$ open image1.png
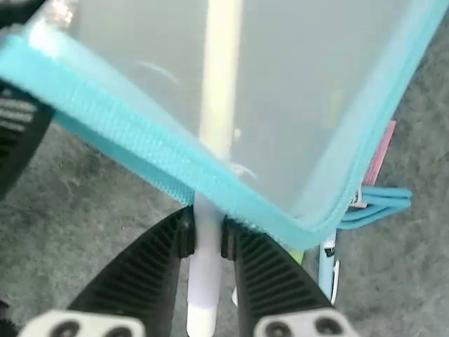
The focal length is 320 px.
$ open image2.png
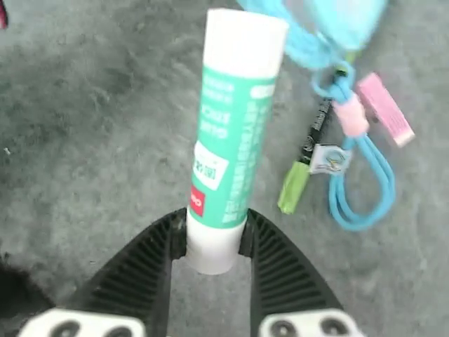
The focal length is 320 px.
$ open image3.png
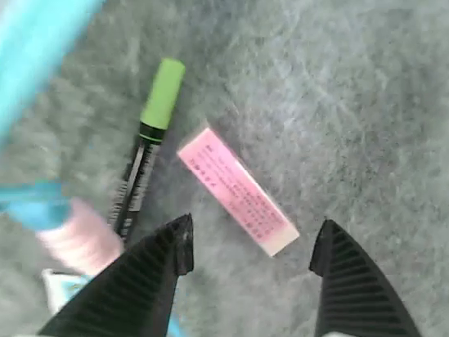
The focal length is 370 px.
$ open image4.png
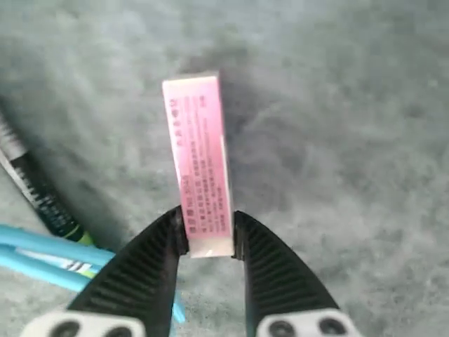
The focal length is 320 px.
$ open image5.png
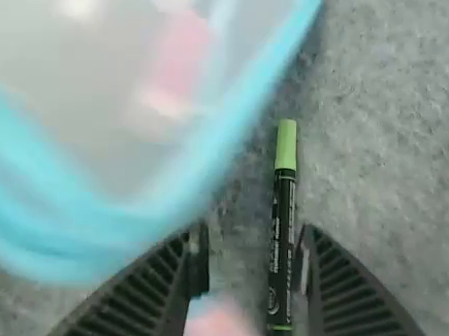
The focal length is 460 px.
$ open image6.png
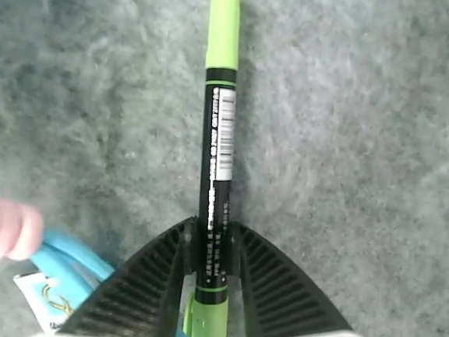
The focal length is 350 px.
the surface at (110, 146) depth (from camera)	0.132 metres
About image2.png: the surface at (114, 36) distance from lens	0.224 metres
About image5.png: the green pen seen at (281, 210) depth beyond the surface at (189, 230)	0.091 metres
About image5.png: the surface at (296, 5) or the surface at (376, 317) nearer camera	The surface at (376, 317)
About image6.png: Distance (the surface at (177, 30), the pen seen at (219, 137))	0.045 metres
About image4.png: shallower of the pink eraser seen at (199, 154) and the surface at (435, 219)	The pink eraser seen at (199, 154)
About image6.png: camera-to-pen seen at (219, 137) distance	0.118 metres
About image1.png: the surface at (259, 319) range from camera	0.082 metres
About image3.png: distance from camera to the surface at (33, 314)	0.166 metres
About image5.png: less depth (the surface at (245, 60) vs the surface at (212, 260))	The surface at (212, 260)
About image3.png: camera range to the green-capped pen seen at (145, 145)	0.152 metres
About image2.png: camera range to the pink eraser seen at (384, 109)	0.248 metres
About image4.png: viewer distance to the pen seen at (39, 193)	0.136 metres
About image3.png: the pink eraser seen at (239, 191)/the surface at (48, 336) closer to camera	The surface at (48, 336)
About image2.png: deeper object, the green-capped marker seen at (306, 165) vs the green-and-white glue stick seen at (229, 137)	The green-capped marker
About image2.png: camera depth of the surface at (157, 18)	0.226 metres
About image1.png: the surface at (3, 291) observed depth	0.247 metres
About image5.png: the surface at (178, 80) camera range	0.237 metres
